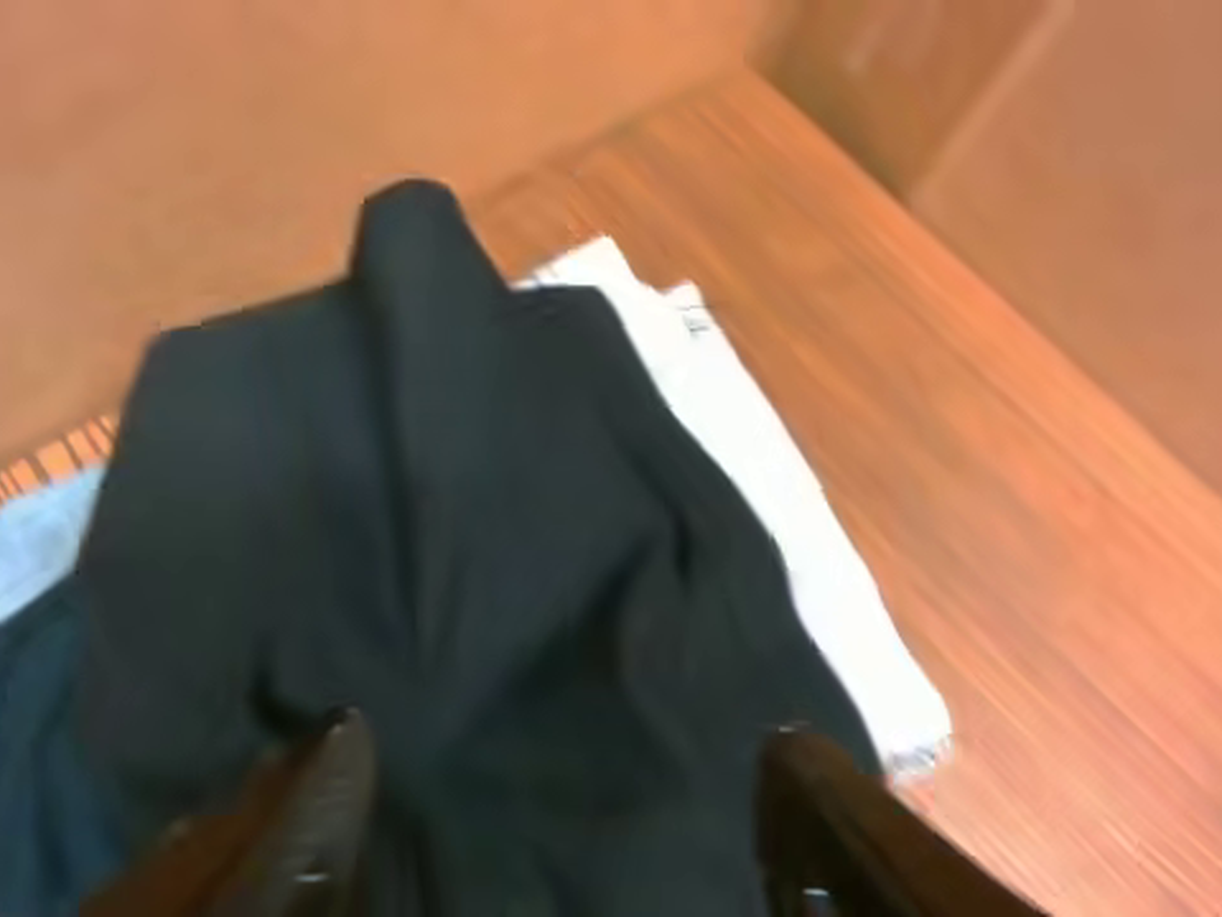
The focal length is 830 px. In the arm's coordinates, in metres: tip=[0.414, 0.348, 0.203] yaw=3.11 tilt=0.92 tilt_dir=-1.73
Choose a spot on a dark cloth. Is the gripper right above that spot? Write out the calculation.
Dark cloth: at (360, 467)
Spot straight below the gripper: (465, 822)
Offset right in the image ≈ -0.043 m
Offset up in the image ≈ 0.101 m
Image right, in the arm's axes = (cos(yaw), sin(yaw)) = (cos(3.11), sin(3.11)) = (-1.000, 0.032)
Image up, in the arm's axes = (-sin(yaw), cos(yaw)) = (-0.032, -1.000)
Move = offset right × image right + offset up × image up = -0.043 × (-1.000, 0.032) + 0.101 × (-0.032, -1.000) = (0.040, -0.102) m
Goal = tip + move = (0.414, 0.348) + (0.040, -0.102) = (0.454, 0.246) m
Length of the move = √(0.040² + (-0.102)²) = 0.110 m
Lined up (within 0.02 m)? 0.110 ≥ 0.02, so no
